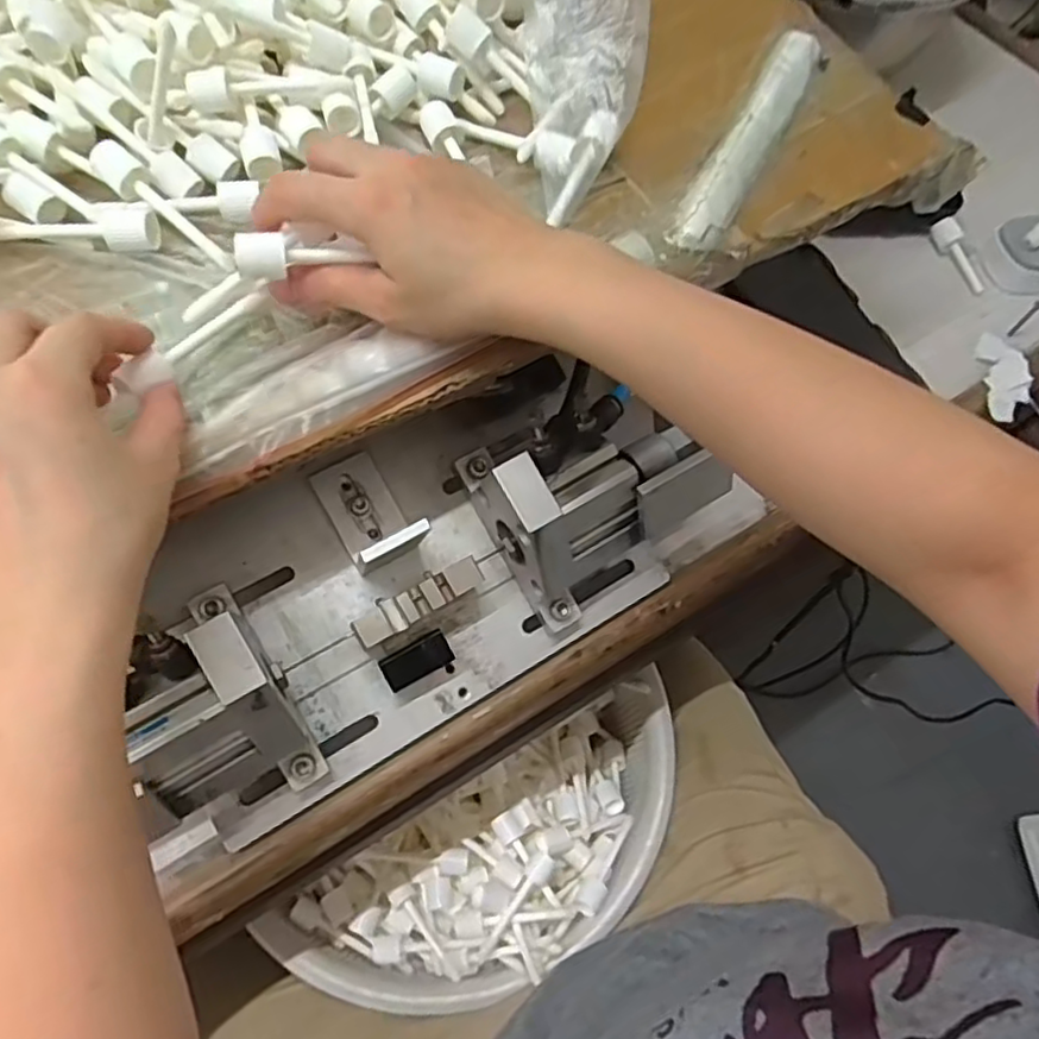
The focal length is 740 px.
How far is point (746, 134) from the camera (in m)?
0.39
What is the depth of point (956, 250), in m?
0.57
